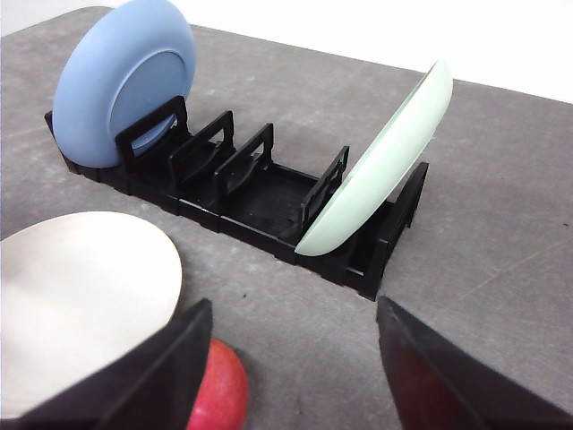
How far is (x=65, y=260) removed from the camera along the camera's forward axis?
1.296 feet

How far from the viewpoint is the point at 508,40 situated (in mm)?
606

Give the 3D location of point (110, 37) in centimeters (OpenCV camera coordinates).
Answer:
(-15.8, -15.2, 35.1)

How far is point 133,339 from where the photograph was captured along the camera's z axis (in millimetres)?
333

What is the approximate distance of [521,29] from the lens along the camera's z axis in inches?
23.18

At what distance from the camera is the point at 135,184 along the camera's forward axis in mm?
454

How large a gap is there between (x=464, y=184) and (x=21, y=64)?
747 millimetres

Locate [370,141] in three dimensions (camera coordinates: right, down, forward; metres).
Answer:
(0.102, -0.097, 0.544)

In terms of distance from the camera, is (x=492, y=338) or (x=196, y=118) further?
(x=196, y=118)

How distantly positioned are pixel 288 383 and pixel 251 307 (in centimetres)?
7.6

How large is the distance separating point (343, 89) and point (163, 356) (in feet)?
2.020

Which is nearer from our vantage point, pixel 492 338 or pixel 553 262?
pixel 492 338

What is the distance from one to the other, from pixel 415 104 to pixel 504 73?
479mm

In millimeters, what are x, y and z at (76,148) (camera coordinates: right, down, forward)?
(-218, -66, 407)

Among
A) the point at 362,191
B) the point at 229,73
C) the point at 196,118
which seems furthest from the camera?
the point at 229,73

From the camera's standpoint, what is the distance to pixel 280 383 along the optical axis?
312 millimetres

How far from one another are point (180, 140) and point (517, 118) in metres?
0.472

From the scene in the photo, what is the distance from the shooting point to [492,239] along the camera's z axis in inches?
16.52

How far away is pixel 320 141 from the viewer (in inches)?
21.48

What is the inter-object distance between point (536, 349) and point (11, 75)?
2.717ft

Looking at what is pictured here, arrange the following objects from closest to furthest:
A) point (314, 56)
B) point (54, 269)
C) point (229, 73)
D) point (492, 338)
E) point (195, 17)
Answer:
point (492, 338) < point (54, 269) < point (229, 73) < point (314, 56) < point (195, 17)

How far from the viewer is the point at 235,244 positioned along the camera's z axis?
0.414m

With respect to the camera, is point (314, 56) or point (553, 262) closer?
point (553, 262)
